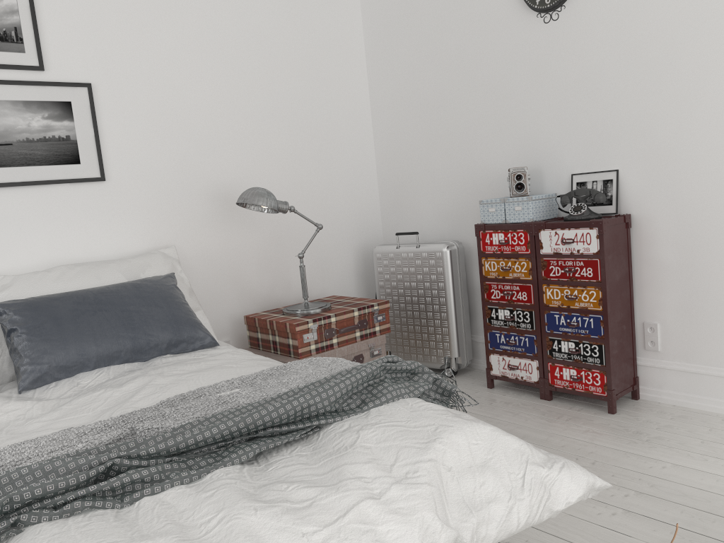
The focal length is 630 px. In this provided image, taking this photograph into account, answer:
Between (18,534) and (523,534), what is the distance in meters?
1.49

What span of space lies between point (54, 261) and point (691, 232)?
3.02 m

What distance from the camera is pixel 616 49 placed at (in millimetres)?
2999

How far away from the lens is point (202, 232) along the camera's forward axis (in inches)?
140

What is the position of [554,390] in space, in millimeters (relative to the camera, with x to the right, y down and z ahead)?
(991, 613, 3224)

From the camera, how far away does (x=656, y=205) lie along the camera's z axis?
2973mm

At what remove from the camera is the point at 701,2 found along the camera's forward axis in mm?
2694

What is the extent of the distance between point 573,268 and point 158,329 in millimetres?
1950

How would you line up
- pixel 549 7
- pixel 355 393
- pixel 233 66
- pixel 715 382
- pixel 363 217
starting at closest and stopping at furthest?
pixel 355 393 → pixel 715 382 → pixel 549 7 → pixel 233 66 → pixel 363 217

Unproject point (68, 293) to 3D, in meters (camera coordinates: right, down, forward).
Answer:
(-1.26, 0.10, 2.68)

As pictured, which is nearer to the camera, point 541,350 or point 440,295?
point 541,350

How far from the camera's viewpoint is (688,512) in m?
2.09

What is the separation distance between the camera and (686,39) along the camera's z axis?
9.06 feet

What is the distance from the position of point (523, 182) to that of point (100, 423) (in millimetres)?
2381

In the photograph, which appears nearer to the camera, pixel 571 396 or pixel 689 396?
pixel 689 396

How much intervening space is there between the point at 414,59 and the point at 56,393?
2.84m

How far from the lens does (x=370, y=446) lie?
62.9 inches

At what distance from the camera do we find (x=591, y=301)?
9.82ft

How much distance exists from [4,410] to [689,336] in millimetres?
2887

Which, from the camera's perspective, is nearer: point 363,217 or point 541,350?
point 541,350

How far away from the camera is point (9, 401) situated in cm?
220

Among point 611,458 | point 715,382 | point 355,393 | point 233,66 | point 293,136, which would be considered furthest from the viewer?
point 293,136

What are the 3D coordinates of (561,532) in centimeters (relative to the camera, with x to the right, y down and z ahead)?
(65, 85, 205)
